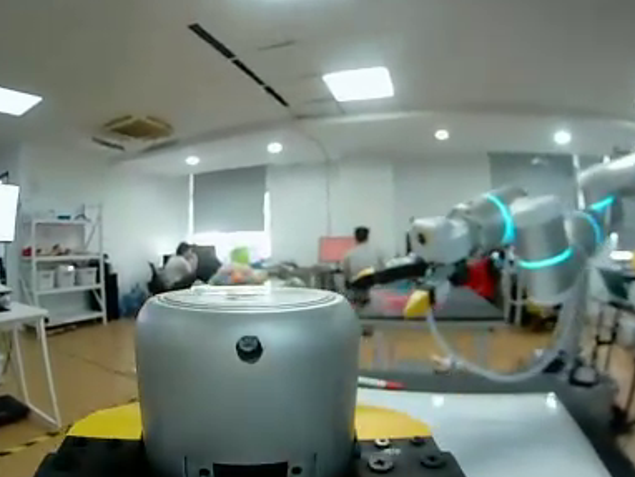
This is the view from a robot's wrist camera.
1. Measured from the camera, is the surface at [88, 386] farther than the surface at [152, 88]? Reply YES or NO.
NO.
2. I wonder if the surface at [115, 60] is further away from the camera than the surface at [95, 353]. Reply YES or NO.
NO.
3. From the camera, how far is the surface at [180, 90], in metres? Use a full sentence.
From the lens, the surface at [180, 90] is about 3.08 m away.
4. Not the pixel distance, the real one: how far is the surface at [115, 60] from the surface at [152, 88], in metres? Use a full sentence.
The estimated distance from the surface at [152, 88] to the surface at [115, 60] is 0.63 m.
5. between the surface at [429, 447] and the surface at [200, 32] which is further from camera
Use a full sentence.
Between the surface at [429, 447] and the surface at [200, 32], the greater distance from the camera belongs to the surface at [200, 32].
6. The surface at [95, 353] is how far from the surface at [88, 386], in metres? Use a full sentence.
From the surface at [88, 386] to the surface at [95, 353] it is 0.94 m.
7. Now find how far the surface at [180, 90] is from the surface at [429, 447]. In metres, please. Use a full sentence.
The straight-line distance between the surface at [429, 447] and the surface at [180, 90] is 3.63 m.
